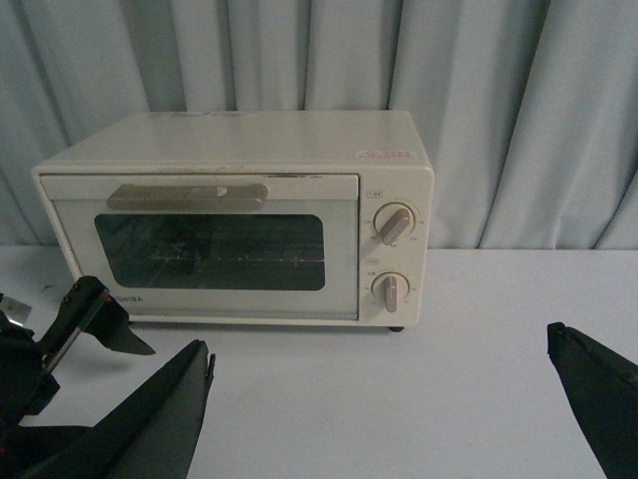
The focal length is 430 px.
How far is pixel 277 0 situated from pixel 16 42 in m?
0.316

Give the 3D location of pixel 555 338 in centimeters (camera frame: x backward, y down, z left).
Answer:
(-10.4, 2.5, -5.9)

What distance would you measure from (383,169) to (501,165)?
277 mm

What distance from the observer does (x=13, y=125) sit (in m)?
0.572

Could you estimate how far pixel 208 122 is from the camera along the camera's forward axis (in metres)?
0.502

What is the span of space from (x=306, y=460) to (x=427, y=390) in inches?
5.28

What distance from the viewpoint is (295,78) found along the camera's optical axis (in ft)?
1.710

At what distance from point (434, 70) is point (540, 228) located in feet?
0.915

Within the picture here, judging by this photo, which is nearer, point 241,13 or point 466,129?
point 241,13

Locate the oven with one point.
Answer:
(231, 144)

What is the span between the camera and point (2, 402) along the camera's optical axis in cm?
27.8

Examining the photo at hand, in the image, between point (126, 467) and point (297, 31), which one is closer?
point (126, 467)

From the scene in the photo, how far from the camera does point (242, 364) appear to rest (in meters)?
0.444

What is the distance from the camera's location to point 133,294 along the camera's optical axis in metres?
0.455

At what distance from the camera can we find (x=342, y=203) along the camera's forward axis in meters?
0.379

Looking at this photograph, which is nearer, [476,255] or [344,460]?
[344,460]

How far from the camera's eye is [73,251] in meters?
0.431

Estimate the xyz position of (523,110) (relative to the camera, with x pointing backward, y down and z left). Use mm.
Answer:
(-504, -154, -243)
